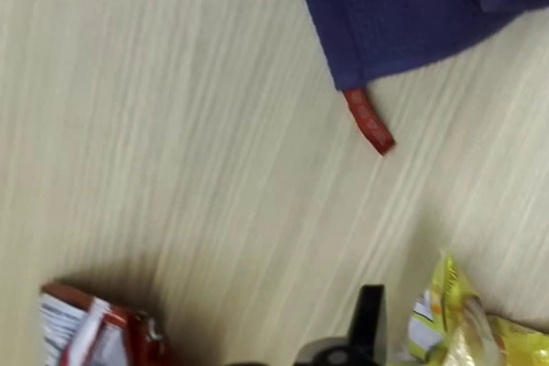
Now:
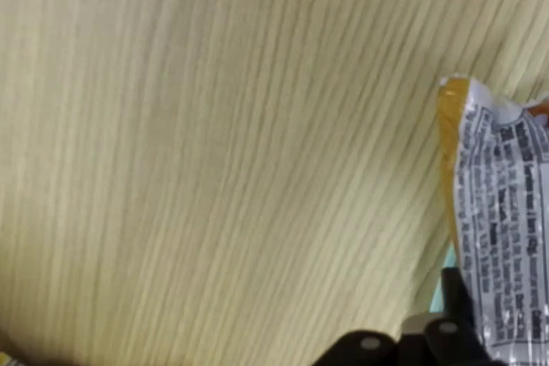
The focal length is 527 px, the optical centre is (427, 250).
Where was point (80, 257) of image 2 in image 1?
[531, 241]
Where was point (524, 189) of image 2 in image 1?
out of view
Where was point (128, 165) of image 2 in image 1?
out of view
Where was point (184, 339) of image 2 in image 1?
out of view
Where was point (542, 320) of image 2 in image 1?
out of view
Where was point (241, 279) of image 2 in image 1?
out of view
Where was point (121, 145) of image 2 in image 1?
out of view
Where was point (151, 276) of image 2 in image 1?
out of view
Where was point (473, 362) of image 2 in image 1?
on the gripper
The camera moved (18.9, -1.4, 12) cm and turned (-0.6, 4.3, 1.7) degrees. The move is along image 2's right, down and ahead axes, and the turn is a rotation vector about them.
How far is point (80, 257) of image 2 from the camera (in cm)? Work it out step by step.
In image 1: (531, 241)
Lens distortion: small
Corrected for the turn = (531, 241) rotated by (0.6, -4.3, -1.7) degrees = (490, 233)
Shift in x = 490 - 80 = 410 px
Pixels from centre = 490 - 427 = 63 px
Depth = (focal length * move right - pixels from centre * move ahead) / shift = (527 * 18.9 - 63 * 12) / 410 = (9960.3 - 756) / 410 = 9204.3 / 410 = 22.4 cm
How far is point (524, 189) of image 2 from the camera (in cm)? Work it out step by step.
In image 1: out of view, so can't triangulate
Depth ~ 14.3 cm
